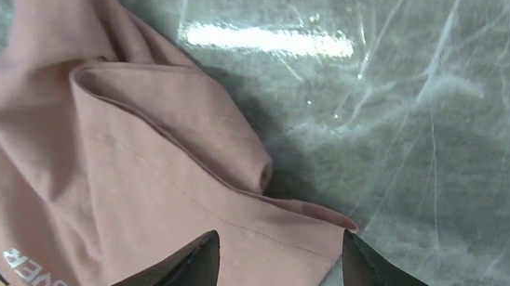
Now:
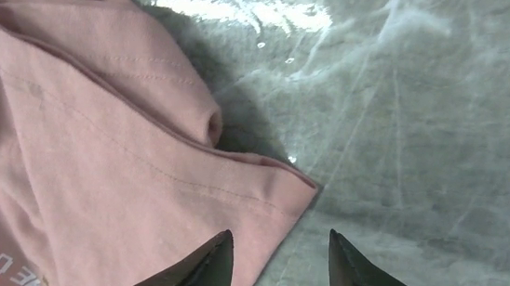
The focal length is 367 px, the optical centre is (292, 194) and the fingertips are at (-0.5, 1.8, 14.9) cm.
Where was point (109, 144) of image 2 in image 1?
[169, 188]
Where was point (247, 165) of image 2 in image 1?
[289, 210]
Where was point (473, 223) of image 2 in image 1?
[507, 265]
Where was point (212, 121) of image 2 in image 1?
[264, 170]
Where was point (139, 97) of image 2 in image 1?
[200, 149]
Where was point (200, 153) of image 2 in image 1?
[249, 199]
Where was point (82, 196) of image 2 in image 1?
[139, 232]
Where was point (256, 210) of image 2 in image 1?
[299, 251]
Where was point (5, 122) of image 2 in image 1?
[79, 166]
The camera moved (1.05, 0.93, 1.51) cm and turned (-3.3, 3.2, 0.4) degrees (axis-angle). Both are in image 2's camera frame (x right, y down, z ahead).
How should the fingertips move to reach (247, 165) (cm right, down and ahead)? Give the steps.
In image 1: (289, 210)
Lens distortion: small
Without the rotation = (289, 210) rotated by (3.3, -3.2, -0.4) degrees = (269, 189)
Parallax in y = 189 − 165 = 24 px
Pixels from centre = 189 − 194 = -5 px
Depth = (focal length × move down − pixels from centre × move ahead) ÷ parallax = (367 × 0.93 − (-5) × 1.51) ÷ 24 = (341.31 − (-7.55)) ÷ 24 = 348.86 ÷ 24 = 14.5 cm
Right of the camera = (x − centre x) × depth ÷ focal length = (247 − 292) × 14.5 ÷ 367 = -1.8 cm
Down from the camera = (y − centre y) × depth ÷ focal length = (165 − 194) × 14.5 ÷ 367 = -1.1 cm
Offset = (right, down, depth) − fingertips = (-1.8, -1.1, 14.5) − (-0.5, 1.8, 14.9) = (-1.3, -2.9, -0.4) cm
Between the fingers? no
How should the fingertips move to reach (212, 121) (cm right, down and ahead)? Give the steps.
In image 1: (264, 170)
Lens distortion: small
Without the rotation = (264, 170) rotated by (3.3, -3.2, -0.4) degrees = (243, 149)
Parallax in x = 243 − 212 = 31 px
Pixels from centre = 243 − 292 = -49 px
Depth = (focal length × move right − pixels from centre × move ahead) ÷ parallax = (367 × 1.05 − (-49) × 1.51) ÷ 31 = (385.35 − (-73.99)) ÷ 31 = 459.34 ÷ 31 = 14.8 cm
Right of the camera = (x − centre x) × depth ÷ focal length = (212 − 292) × 14.8 ÷ 367 = -3.2 cm
Down from the camera = (y − centre y) × depth ÷ focal length = (121 − 194) × 14.8 ÷ 367 = -2.9 cm
Offset = (right, down, depth) − fingertips = (-3.2, -2.9, 14.8) − (-0.5, 1.8, 14.9) = (-2.7, -4.7, -0.1) cm
Between the fingers? no
